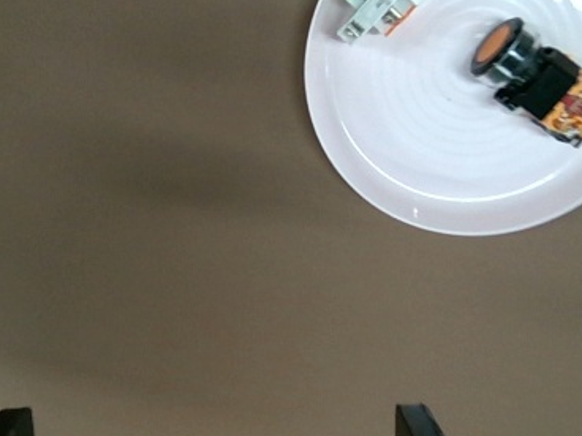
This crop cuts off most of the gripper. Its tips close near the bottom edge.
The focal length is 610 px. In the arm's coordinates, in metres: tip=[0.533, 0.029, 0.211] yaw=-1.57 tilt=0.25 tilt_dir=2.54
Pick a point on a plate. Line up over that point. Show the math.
Plate: pixel (418, 136)
Where the gripper would land: (284, 182)
Gap right in the image ≈ 0.076 m
Gap up in the image ≈ 0.030 m
Image right, in the arm's axes = (cos(yaw), sin(yaw)) = (cos(-1.57), sin(-1.57)) = (0.001, -1.000)
Image up, in the arm's axes = (-sin(yaw), cos(yaw)) = (1.000, 0.001)
Move = gap right × image right + gap up × image up = 0.076 × (0.001, -1.000) + 0.030 × (1.000, 0.001) = (0.030, -0.076) m
Goal = tip + move = (0.533, 0.029) + (0.030, -0.076) = (0.563, -0.047) m
Distance to move = √(0.030² + (-0.076)²) = 0.082 m
Lined up to begin with (within 0.02 m)? 0.082 ≥ 0.02, so no
